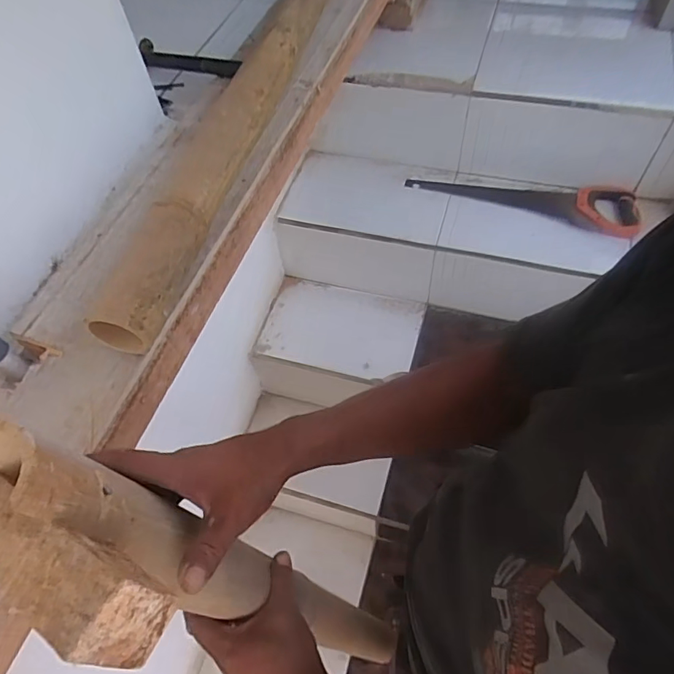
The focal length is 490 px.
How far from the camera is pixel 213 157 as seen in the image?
60.5cm

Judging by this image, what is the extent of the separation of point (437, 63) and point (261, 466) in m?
1.318

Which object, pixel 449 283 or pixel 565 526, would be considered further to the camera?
pixel 449 283

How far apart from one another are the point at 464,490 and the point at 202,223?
15.75 inches

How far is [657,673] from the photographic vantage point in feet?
0.553

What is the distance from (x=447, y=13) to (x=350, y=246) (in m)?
0.646

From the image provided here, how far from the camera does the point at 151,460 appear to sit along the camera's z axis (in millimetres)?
349

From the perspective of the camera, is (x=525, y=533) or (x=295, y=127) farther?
(x=295, y=127)

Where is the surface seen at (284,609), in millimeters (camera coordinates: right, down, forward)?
(-49, 255, 459)

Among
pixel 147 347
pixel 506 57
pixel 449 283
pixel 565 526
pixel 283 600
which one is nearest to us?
pixel 565 526

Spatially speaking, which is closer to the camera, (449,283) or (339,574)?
(449,283)

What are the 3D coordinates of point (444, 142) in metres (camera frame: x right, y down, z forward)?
(0.256, -0.463, 1.168)

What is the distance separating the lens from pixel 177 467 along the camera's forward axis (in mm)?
351

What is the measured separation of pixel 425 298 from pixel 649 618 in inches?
43.01

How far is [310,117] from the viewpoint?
80.4 cm

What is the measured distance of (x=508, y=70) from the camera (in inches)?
52.31

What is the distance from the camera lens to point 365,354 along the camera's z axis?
1195 millimetres

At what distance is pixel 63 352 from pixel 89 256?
140mm

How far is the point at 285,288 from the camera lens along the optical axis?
132.3 cm

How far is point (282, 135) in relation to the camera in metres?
0.742

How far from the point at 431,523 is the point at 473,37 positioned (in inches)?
49.77

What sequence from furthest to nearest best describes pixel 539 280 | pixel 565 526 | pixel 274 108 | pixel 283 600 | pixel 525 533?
pixel 539 280, pixel 274 108, pixel 283 600, pixel 525 533, pixel 565 526

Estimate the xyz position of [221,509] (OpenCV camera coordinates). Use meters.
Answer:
(-0.080, 0.119, 0.340)
